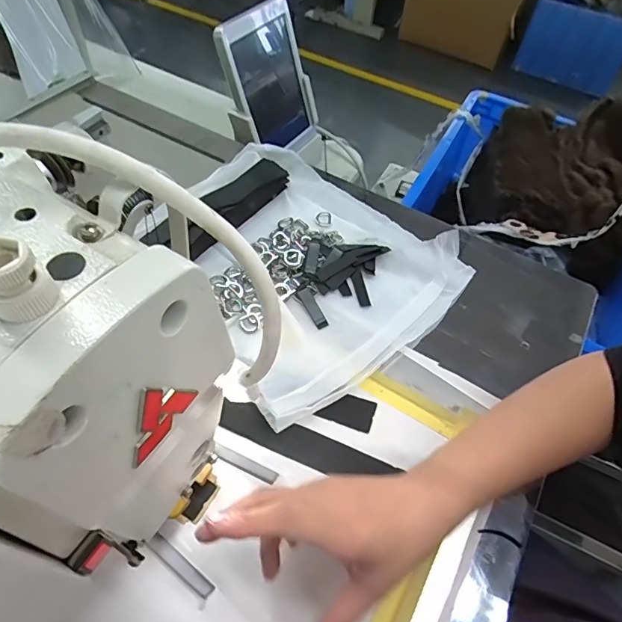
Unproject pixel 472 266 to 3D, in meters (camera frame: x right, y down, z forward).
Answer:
(0.181, -0.050, 0.527)

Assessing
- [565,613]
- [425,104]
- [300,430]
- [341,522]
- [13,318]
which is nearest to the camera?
[13,318]

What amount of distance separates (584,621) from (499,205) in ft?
1.814

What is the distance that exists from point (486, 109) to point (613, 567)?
0.923 meters

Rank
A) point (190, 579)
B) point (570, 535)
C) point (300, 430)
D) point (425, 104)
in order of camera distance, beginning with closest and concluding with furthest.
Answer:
point (190, 579) → point (300, 430) → point (570, 535) → point (425, 104)

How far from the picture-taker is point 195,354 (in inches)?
7.76

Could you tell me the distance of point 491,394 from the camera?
1.437 feet

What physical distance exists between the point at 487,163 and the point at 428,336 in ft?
1.916

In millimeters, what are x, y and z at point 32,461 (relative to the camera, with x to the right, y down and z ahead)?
(-84, 45, 142)

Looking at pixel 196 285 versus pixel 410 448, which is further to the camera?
pixel 410 448

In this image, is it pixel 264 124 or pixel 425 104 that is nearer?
pixel 264 124

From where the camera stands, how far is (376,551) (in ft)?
0.928

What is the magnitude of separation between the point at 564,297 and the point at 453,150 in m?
0.490

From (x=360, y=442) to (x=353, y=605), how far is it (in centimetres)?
13.4

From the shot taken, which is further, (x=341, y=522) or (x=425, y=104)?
(x=425, y=104)

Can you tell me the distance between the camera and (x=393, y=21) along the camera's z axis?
2484mm

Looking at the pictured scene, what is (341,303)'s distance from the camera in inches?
19.10

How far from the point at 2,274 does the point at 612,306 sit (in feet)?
2.566

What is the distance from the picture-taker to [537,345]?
478 millimetres

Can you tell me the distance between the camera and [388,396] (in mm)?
431

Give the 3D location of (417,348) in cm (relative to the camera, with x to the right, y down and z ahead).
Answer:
(10.6, 3.7, 46.9)

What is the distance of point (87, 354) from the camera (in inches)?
5.74

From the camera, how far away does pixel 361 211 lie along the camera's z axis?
1.867 ft
